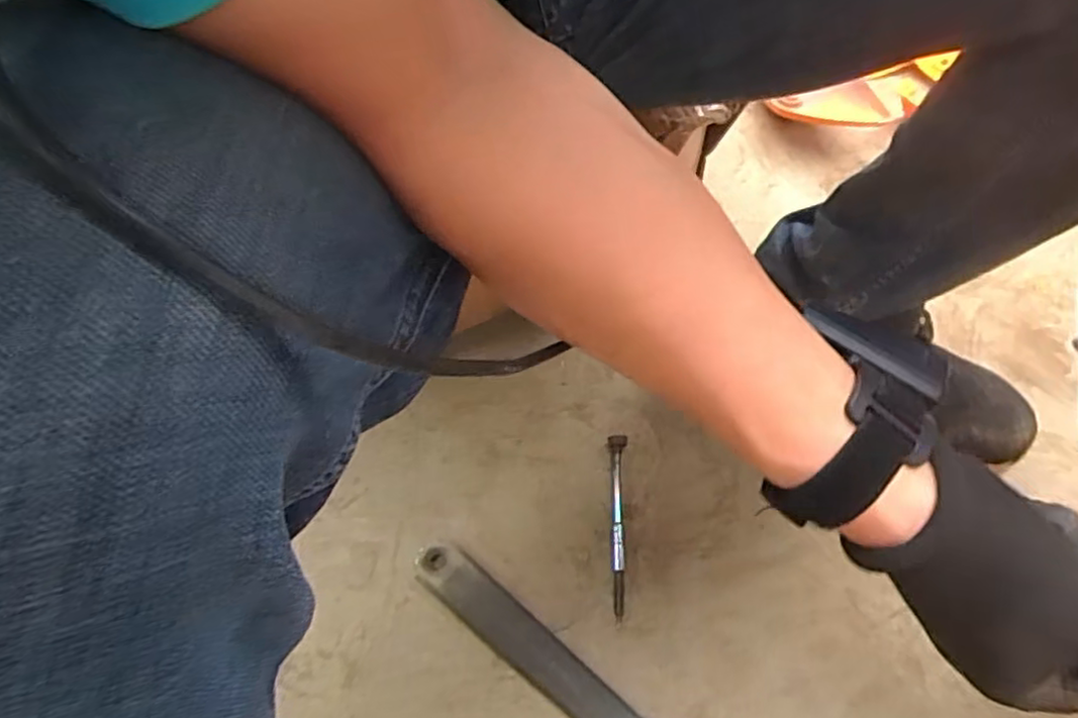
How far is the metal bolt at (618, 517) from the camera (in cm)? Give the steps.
Endpoints: (617, 435), (617, 621)
Actual span ≈ 14.2 cm
Span in pixels = 621 − 435 = 186 px
Focal length ≈ 670 px
Distance from the camera = focal length × actual span ÷ span in pixels = 670 × 14.2 ÷ 186 = 51.2 cm
